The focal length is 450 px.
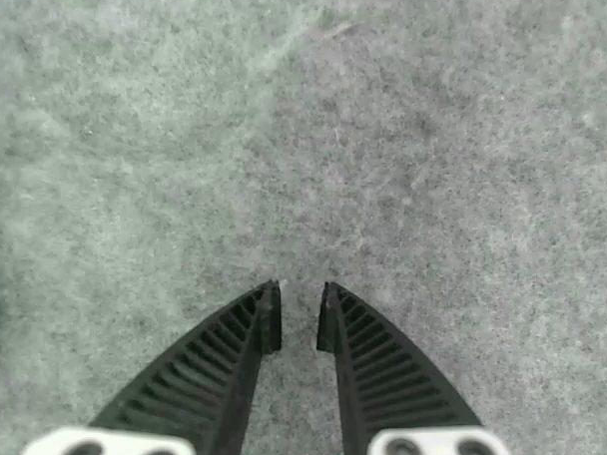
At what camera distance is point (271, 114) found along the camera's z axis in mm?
136

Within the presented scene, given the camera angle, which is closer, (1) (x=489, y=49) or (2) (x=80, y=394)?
(2) (x=80, y=394)

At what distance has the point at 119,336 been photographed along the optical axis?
12.5 centimetres

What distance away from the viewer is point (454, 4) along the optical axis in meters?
0.147

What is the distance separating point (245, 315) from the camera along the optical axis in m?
0.114

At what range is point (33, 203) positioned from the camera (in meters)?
0.126

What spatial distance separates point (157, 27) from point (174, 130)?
31 mm

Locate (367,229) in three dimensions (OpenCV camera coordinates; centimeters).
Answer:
(2.0, 0.1, 13.7)

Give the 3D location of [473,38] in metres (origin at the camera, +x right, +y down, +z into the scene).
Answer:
(0.056, -0.062, 0.147)

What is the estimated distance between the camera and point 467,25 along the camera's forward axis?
147mm

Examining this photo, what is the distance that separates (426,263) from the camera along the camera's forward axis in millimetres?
139

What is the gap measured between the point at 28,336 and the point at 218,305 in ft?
0.164

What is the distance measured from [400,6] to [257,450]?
5.58 inches

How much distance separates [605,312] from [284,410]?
109mm

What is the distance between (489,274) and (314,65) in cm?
8.6

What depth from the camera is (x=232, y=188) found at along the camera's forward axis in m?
0.132

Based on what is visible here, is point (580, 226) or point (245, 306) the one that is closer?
point (245, 306)

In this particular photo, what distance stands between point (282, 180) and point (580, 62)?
11.1cm

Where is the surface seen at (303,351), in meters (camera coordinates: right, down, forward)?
(0.000, 0.036, 0.131)

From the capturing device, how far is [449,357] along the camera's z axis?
13.8cm

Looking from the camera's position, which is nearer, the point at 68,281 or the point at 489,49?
the point at 68,281
